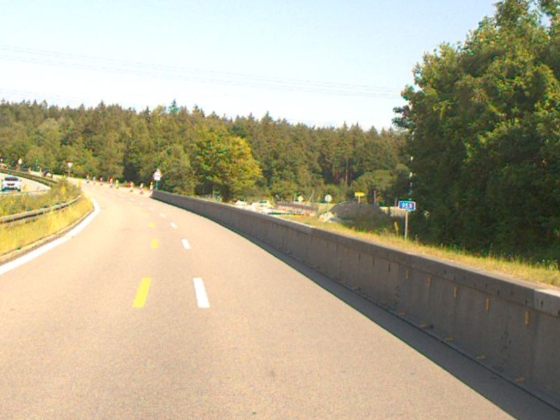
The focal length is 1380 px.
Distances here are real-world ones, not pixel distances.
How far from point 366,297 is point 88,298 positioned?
12.9 ft

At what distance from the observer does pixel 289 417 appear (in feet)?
30.7

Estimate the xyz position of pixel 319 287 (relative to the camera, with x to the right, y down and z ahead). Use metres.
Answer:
(0.62, 1.16, 21.71)

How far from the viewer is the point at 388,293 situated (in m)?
19.0

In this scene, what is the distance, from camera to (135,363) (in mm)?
12081

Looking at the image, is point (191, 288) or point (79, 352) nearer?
point (79, 352)

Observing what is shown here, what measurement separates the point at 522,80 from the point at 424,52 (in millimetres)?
19196

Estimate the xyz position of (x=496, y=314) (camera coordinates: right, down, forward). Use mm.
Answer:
(1965, 908, 12633)

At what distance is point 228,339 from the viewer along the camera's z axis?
559 inches

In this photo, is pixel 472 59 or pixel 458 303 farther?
pixel 472 59

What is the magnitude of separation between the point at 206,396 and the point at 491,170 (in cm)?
4354

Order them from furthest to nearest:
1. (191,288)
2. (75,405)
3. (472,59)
(472,59), (191,288), (75,405)

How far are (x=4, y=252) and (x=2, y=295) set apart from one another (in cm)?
1007

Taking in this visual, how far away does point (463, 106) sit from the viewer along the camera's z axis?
183 ft

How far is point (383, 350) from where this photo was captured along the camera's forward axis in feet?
43.9

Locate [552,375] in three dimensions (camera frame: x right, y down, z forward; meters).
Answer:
(2.09, 1.21, 10.70)

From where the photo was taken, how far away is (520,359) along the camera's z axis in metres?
11.6

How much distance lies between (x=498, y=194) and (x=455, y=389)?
41853 millimetres

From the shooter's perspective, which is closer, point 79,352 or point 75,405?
point 75,405

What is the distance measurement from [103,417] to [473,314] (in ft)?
17.5

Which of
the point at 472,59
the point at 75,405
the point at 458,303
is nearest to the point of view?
the point at 75,405

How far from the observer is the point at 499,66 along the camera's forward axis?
4942cm

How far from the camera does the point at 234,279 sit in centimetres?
2346
